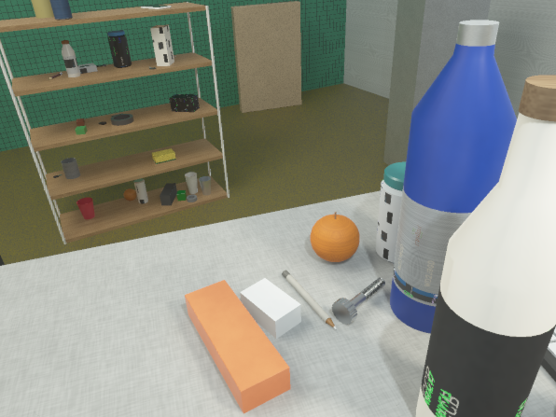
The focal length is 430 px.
For the block near (271, 307) and point (524, 331), which is farther from the camera?
the block near (271, 307)
How far away from the viewer does the bolt near (348, 308) sit in inches? Roughly is fine. Say it as you would aloud.
nineteen inches
Which is closer to where the photo was taken from, the bottle near (449, 166) or point (271, 248)?
the bottle near (449, 166)
Let me know whether point (198, 258) is farther from the camera than 10 inches. Yes or no?
yes
Need depth of point (360, 331) from the camera. Measure in inches. Roughly is fine. Say it as you would aloud.
nineteen inches
Need depth of point (380, 214) from the camera. Measure in inches. Roughly is fine. Say it as you would aloud.
twenty-two inches
Let me check the distance from the bolt near (348, 308) to the bottle near (449, 166). Measure in inches. Roughly is fine. Say it as you would aloud.
eight inches
